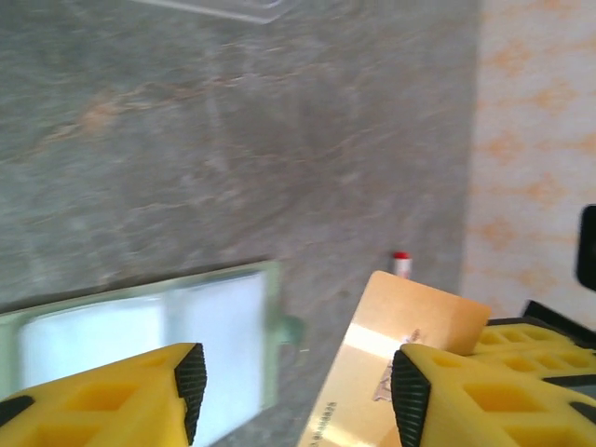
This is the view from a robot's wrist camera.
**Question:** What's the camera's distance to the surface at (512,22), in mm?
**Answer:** 565 mm.

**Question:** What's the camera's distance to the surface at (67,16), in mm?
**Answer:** 146 mm.

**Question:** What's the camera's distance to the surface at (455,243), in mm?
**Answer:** 556 mm.

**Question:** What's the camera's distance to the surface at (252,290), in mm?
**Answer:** 230 mm.

